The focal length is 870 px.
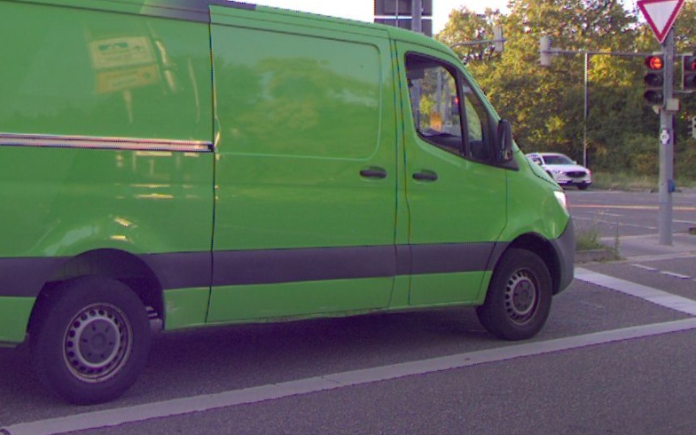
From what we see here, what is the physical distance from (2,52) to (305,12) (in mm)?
2142

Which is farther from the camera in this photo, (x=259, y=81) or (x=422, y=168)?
(x=422, y=168)

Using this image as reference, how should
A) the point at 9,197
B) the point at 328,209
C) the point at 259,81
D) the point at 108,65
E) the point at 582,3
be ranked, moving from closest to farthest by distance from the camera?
the point at 9,197 < the point at 108,65 < the point at 259,81 < the point at 328,209 < the point at 582,3

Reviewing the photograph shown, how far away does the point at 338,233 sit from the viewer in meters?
5.94

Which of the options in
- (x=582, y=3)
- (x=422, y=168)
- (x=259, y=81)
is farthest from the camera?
(x=582, y=3)

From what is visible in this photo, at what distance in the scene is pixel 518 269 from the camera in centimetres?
736

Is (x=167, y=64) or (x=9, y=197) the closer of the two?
(x=9, y=197)

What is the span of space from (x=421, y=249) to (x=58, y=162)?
109 inches

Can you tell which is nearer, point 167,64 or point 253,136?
point 167,64

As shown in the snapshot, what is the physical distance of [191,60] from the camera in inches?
204

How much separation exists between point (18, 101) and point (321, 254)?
2.31m

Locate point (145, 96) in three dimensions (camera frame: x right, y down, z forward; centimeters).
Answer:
(-118, -68, 497)

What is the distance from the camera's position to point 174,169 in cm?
509

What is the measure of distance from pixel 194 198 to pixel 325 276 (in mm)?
1153

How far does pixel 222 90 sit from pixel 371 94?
1.26m

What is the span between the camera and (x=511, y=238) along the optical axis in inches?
302

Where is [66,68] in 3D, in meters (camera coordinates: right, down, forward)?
(-1.55, -0.79, 4.62)

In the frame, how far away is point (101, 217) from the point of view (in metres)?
4.76

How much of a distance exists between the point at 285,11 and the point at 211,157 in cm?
111

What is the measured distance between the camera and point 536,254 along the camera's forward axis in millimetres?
7457

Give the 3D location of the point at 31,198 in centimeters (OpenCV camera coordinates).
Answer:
(-169, -9, 449)

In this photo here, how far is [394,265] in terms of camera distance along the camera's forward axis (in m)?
6.26

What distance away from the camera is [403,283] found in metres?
6.44
